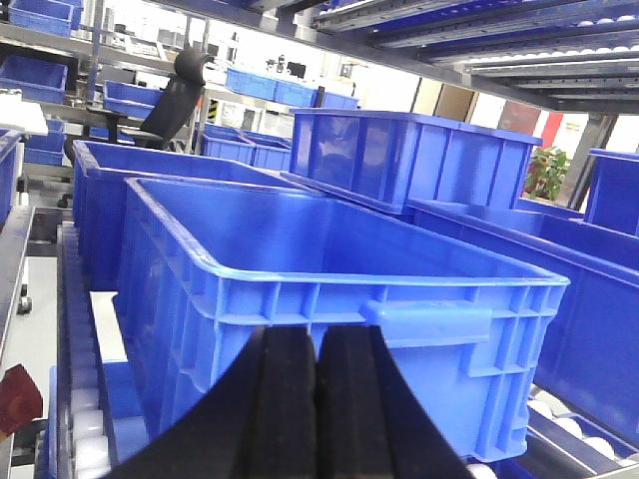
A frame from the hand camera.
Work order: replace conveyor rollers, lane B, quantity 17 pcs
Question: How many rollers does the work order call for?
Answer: 17 pcs

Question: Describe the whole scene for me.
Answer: An empty blue plastic bin sits in the middle, with a dark gripper in front of it at the bottom of the view. More blue bins are behind it and to the right, and there are racks with rollers overhead. The background is bright, with more racking and blue containers on the left.

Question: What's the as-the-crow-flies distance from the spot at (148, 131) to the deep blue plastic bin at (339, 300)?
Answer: approx. 2.407m

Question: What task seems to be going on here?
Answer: Handling bins on a roller conveyor

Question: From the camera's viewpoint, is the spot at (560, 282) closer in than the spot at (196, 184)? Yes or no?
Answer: yes

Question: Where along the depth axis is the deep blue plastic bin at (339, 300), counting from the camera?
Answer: approx. 0.309m

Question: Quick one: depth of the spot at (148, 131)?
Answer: approx. 2.506m

